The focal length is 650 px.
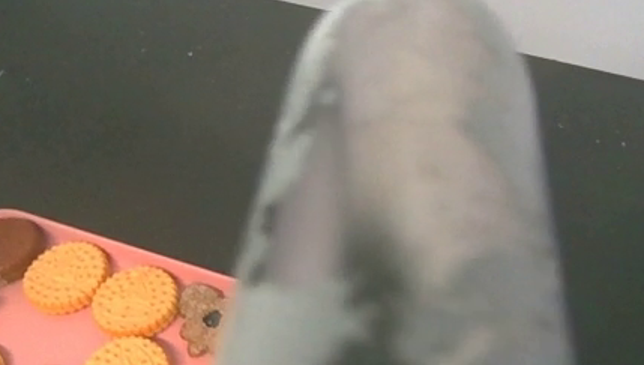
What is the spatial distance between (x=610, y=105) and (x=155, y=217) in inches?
14.03

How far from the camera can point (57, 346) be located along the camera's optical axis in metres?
0.371

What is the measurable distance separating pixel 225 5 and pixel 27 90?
0.639 feet

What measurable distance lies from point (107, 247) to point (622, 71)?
43.7cm

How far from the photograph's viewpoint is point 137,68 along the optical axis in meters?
0.563

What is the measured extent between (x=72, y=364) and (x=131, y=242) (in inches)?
3.48

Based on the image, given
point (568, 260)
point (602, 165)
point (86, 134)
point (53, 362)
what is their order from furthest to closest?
point (86, 134), point (602, 165), point (568, 260), point (53, 362)

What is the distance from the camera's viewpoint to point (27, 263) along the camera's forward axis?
15.80 inches

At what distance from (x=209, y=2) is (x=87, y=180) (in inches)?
9.84

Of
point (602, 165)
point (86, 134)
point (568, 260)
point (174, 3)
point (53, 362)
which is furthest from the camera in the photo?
point (174, 3)

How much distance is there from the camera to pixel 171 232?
431 millimetres

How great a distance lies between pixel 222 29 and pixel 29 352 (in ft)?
1.107

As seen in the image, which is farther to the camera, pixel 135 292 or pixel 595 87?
pixel 595 87

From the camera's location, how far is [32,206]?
0.454 m

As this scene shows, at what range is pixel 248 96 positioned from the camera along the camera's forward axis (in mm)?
529

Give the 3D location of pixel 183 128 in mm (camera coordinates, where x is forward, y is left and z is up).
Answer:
(503, 104, 41)

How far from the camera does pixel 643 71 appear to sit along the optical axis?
538 mm

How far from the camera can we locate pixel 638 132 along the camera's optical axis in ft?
1.572

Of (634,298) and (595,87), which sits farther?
(595,87)

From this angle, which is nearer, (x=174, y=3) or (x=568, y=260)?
(x=568, y=260)

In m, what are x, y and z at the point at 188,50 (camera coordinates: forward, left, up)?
(0.580, 0.116, 0.116)

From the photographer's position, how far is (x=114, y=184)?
1.522 feet

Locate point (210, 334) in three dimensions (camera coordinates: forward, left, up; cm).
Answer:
(36.1, 6.0, -8.3)
